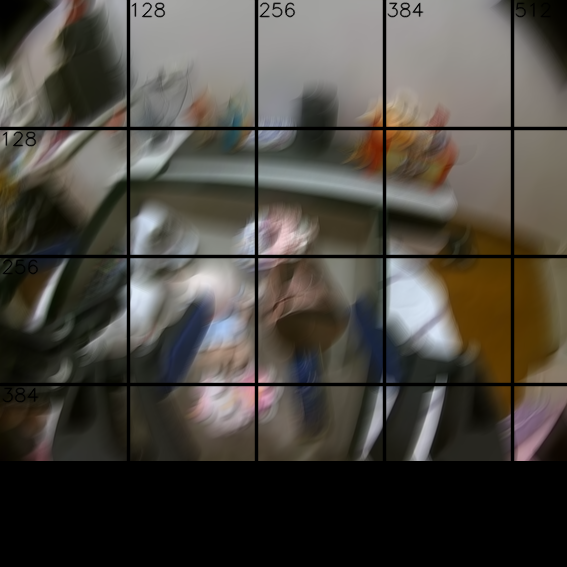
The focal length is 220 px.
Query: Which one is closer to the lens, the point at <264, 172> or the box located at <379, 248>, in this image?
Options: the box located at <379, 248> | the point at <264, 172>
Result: the box located at <379, 248>
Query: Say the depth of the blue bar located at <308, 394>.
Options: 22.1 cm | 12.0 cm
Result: 12.0 cm
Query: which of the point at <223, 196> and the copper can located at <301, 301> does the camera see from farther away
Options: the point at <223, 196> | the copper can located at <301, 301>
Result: the point at <223, 196>
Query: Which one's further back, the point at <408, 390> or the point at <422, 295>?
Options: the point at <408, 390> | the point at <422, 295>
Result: the point at <422, 295>
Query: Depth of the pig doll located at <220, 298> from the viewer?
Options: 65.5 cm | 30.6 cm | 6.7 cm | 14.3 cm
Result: 14.3 cm
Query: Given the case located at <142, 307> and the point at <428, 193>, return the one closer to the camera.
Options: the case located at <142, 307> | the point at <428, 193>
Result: the case located at <142, 307>
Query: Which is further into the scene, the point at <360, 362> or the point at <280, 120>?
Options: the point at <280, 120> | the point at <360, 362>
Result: the point at <280, 120>
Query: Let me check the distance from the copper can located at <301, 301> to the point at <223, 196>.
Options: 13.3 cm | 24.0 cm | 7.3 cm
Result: 13.3 cm
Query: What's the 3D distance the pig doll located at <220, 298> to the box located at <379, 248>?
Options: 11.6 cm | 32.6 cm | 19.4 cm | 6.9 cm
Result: 11.6 cm
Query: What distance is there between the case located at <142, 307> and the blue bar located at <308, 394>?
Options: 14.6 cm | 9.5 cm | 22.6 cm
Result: 14.6 cm
